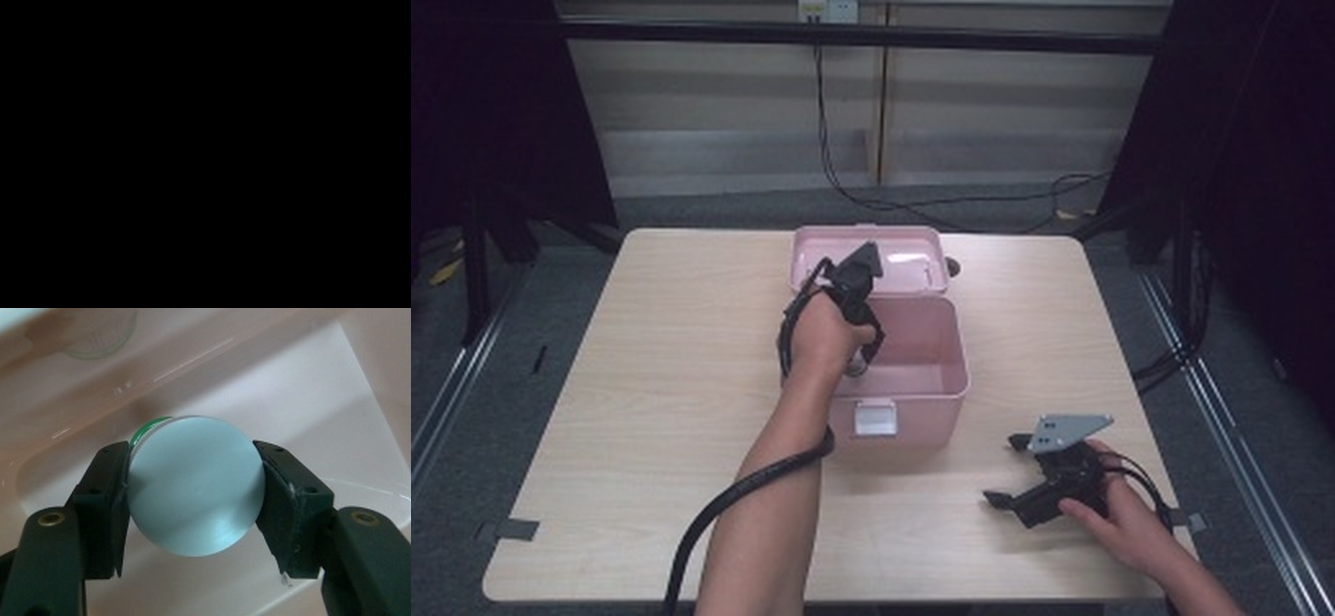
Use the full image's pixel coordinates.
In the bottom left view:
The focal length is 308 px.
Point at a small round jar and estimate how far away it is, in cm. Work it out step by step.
Position in the image: (194, 485)
Opposite edges: (195, 416), (195, 555)
Size in the image = 555 − 416 = 139 px
True size ≈ 4.1 cm
Depth = focal length × true size / size in the image = 308 × 4.1 / 139 = 9.1 cm
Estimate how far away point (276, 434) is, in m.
0.174
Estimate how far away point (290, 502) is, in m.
0.075
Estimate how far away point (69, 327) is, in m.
0.158
